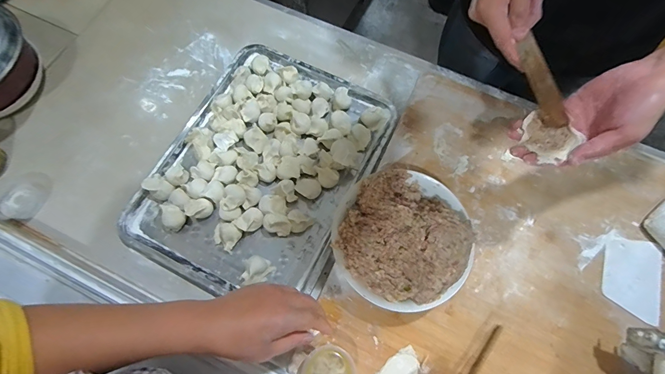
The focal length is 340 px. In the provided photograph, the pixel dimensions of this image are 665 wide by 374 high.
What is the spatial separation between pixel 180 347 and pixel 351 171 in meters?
0.383

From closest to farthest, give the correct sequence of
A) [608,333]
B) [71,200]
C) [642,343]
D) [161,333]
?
[161,333] < [642,343] < [608,333] < [71,200]

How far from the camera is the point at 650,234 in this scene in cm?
54.7

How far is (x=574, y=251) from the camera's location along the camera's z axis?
53.5 centimetres

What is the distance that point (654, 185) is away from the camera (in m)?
0.574

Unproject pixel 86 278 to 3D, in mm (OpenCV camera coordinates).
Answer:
(-347, 129, 478)

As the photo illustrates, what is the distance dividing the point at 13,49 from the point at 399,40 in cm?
146.9

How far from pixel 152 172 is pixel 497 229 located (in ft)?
1.882

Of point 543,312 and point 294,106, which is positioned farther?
point 294,106

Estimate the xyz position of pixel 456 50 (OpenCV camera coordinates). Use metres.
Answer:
(0.276, -0.304, 0.754)

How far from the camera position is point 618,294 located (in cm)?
50.9

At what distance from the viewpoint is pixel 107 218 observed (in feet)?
1.834

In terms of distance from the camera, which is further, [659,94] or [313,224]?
[313,224]

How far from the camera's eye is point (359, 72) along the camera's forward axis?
0.666 m

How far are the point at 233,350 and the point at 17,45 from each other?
1.885ft

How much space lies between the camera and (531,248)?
53.7 cm

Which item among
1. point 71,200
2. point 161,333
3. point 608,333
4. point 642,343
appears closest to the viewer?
point 161,333

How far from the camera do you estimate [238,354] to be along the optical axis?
0.324m

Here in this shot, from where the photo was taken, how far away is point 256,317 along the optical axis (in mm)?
336

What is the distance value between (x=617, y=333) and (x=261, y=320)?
0.520 m

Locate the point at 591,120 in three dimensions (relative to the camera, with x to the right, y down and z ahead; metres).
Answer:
(0.287, -0.073, 0.375)

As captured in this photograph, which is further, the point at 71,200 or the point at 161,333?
the point at 71,200

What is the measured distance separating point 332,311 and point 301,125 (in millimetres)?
312
